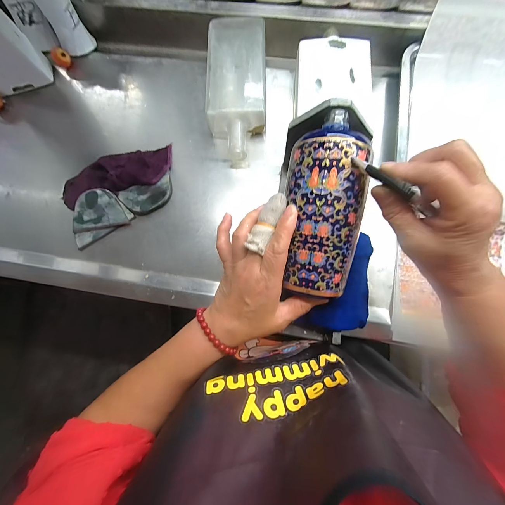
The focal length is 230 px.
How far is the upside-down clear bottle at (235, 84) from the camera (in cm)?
37.1
